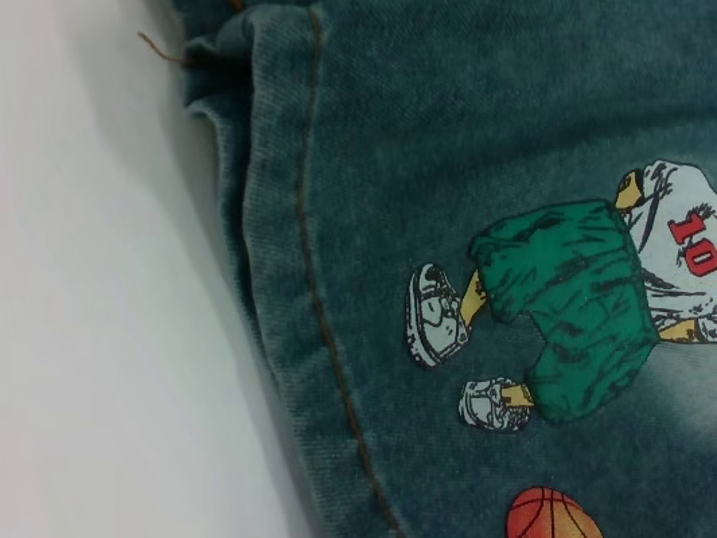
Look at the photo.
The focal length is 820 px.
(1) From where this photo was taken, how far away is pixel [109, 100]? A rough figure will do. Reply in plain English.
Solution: Pixel [109, 100] is at a depth of 17 centimetres.
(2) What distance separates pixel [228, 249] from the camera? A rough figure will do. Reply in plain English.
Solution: The estimated depth of pixel [228, 249] from the camera is 18 centimetres.
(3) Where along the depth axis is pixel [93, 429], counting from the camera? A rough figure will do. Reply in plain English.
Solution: The photo places pixel [93, 429] at a depth of 16 centimetres.
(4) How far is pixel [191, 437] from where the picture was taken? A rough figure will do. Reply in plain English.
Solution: In this image, the depth of pixel [191, 437] is roughly 17 centimetres.
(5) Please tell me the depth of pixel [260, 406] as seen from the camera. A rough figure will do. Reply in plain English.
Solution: The z-distance from the camera to pixel [260, 406] is 18 centimetres.
